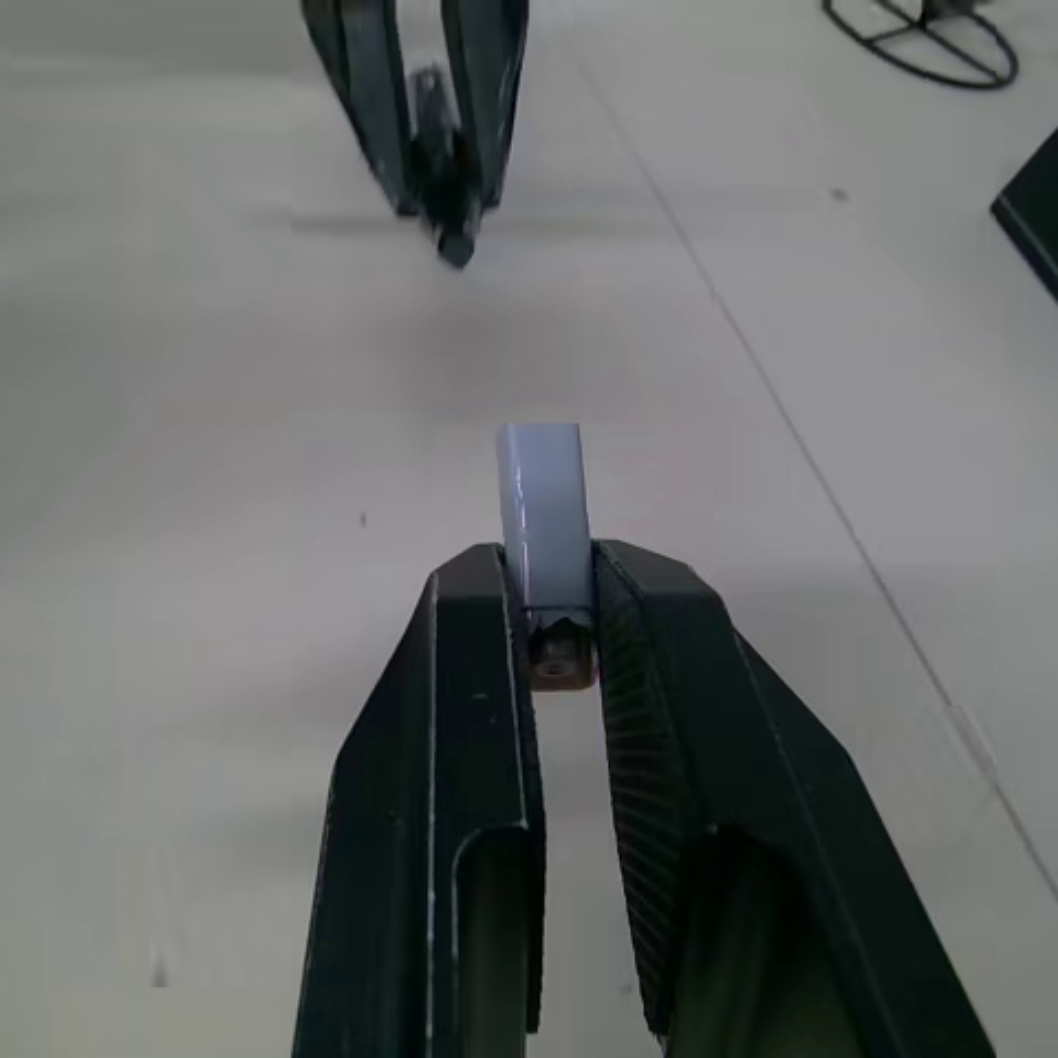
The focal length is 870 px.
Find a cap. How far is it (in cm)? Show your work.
Location: (538, 519)
Edges: (535, 423), (564, 691)
Size in the image = √((564 - 535)² + (691 - 423)²) = 270 px
Actual size ≈ 3.1 cm
Distance from the camera = focal length · actual size / size in the image = 870 · 3.1 / 270 = 10.0 cm
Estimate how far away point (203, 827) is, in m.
0.190
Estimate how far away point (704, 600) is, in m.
0.076
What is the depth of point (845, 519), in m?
0.267
